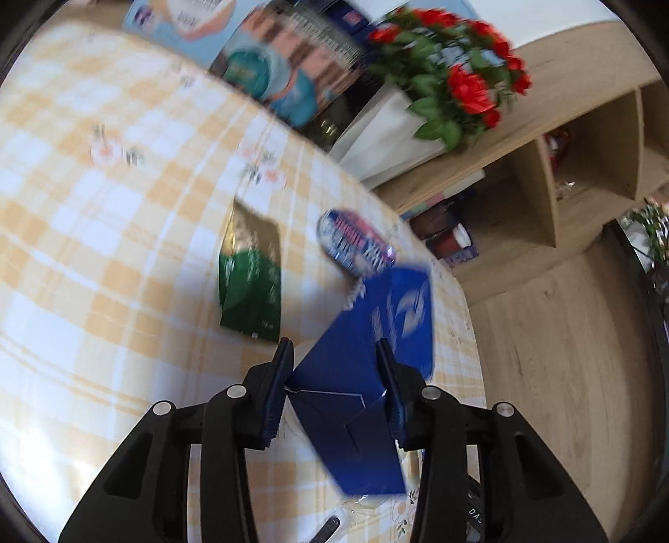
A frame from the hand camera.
Does the gap between the lens and the spot at 220,133 exceed 30 cm?
No.
What's the depth of the spot at 469,257 in this frame in centimeters?
Looks like 75.5 cm.
How far from the camera would you say the spot at 302,271 is in centimeters?
Looks like 24.0 cm.
Which is the more distant of the spot at 334,427 and the spot at 222,170?
The more distant is the spot at 222,170.
So how far away from us is the spot at 258,317 in this picture in centimeters?
It's roughly 17.3 cm from the lens.
Can you tell how far the spot at 243,428 is from the camera in centimeters?
It's roughly 6.2 cm from the lens.
Quick check: how far is the spot at 469,257 from the spot at 222,170 in centimeters?
It's about 77.4 cm.
